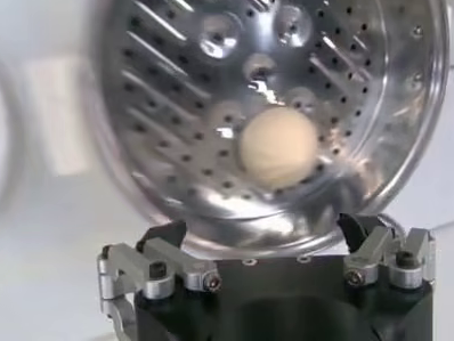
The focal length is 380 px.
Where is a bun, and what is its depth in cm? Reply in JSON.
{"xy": [275, 145], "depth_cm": 32.3}
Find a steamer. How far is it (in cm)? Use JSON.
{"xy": [264, 70], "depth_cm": 34.6}
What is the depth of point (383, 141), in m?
0.379
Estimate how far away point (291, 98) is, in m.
0.362
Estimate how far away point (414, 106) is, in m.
0.356
